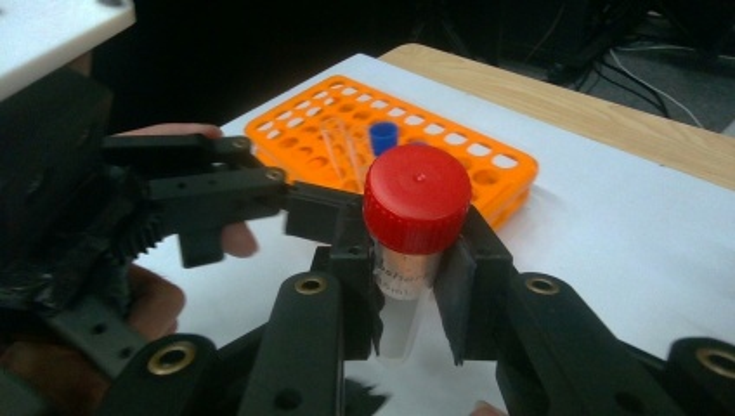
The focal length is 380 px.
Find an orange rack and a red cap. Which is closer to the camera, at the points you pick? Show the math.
Orange rack: at (307, 134), depth ≈ 34.6 cm
Red cap: at (416, 182), depth ≈ 7.7 cm
Comparison: 7.7 < 34.6
Closer: red cap
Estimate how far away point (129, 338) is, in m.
0.099
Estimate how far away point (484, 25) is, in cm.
140.5
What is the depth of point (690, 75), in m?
1.404
